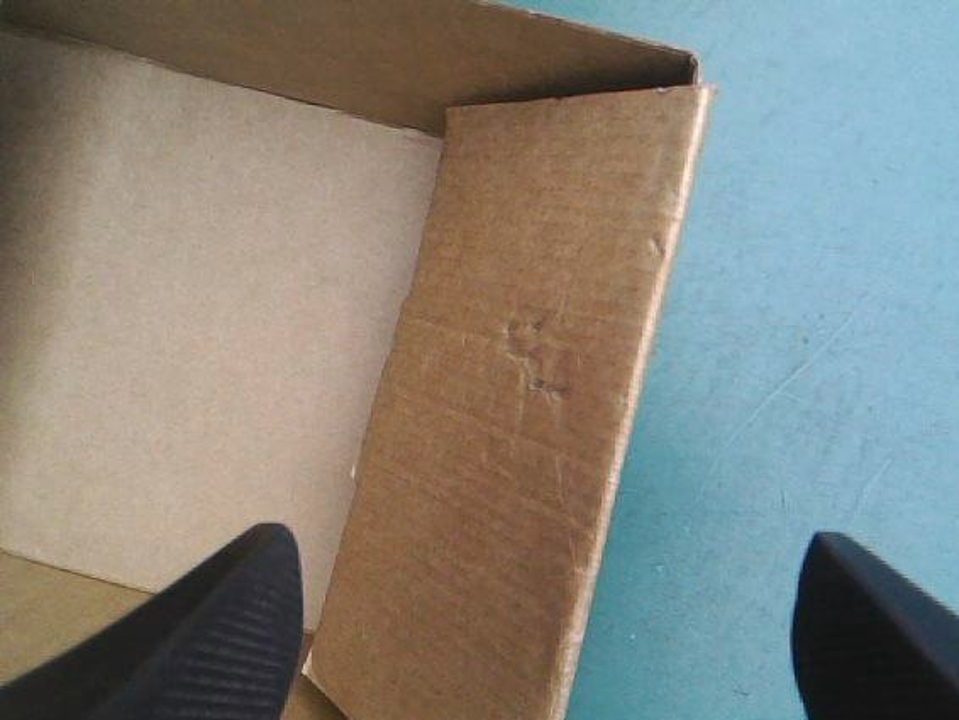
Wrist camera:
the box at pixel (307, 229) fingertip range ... 7.9in
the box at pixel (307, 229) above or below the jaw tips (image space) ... above
